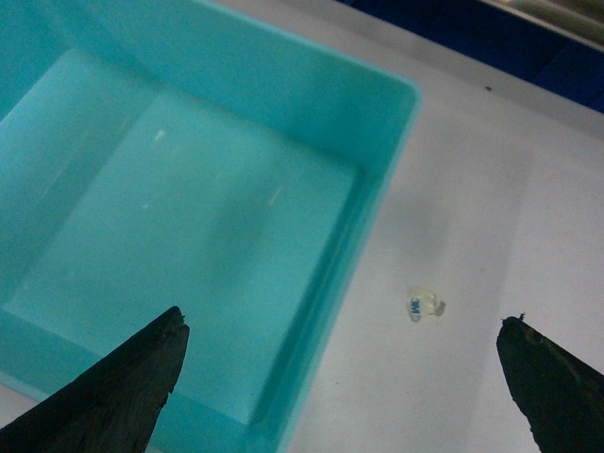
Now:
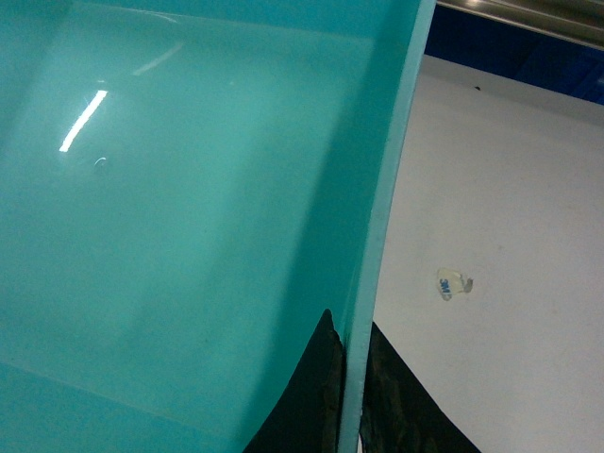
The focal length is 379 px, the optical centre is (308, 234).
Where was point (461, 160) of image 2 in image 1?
[455, 169]
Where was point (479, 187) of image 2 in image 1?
[471, 201]
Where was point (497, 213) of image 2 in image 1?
[486, 232]
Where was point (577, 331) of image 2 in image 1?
hidden
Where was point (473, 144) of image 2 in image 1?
[472, 152]
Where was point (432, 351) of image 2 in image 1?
[390, 374]
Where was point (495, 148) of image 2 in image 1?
[496, 159]
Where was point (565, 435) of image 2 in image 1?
out of view
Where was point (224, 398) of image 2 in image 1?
hidden
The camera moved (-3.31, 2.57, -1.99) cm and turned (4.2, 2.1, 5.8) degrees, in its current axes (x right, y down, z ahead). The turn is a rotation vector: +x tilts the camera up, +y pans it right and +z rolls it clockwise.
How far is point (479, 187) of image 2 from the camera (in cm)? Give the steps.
In image 1: (471, 201)
Lens distortion: small
Without the rotation = (471, 201) rotated by (-4.2, -2.1, -5.8) degrees = (451, 214)
Disparity in x = 451 - 479 = -28 px
Pixels from centre = 451 - 308 = 143 px
Depth = (focal length * move right - pixels from centre * move ahead) / disparity = (379 * (-3.31) - 143 * (-1.99)) / (-28) = (-1254.49 - (-284.57)) / (-28) = -969.92 / (-28) = 34.6 cm
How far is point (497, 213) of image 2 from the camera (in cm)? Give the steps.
In image 1: (486, 232)
Lens distortion: small
Without the rotation = (486, 232) rotated by (-4.2, -2.1, -5.8) degrees = (470, 243)
Disparity in y = 243 - 213 = 30 px
Pixels from centre = 243 - 234 = 9 px
Depth = (focal length * move down - pixels from centre * move ahead) / disparity = (379 * 2.57 - 9 * (-1.99)) / 30 = (974.03 - (-17.91)) / 30 = 991.94 / 30 = 33.1 cm
